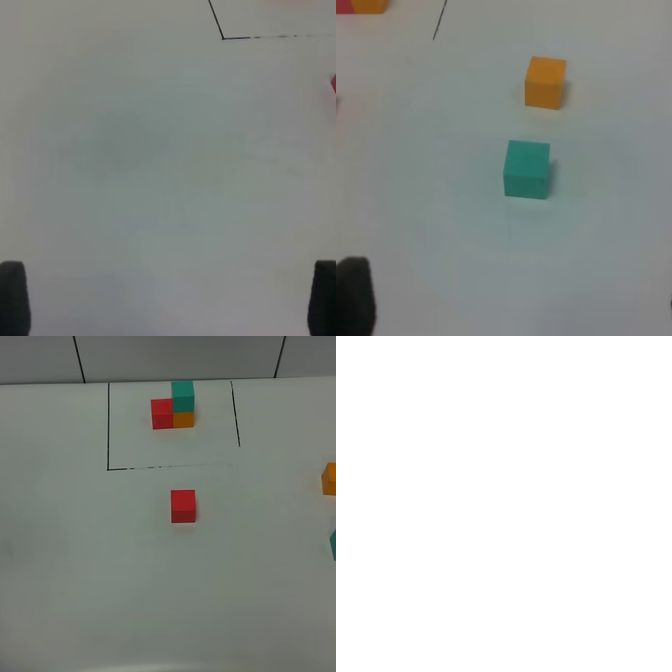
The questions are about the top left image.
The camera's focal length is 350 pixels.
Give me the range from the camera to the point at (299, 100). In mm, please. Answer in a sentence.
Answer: The depth of the point at (299, 100) is 423 millimetres.
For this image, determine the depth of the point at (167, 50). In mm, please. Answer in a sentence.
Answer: The picture puts the point at (167, 50) at a depth of 453 millimetres.
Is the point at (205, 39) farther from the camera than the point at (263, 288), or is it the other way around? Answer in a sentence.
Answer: Comparing how far the point at (205, 39) and the point at (263, 288) are from the camera, the farther is the point at (205, 39).
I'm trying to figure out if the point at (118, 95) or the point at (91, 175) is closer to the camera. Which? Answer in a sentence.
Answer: The point at (118, 95) and the point at (91, 175) differ in depth, and the closer of them is the point at (91, 175).
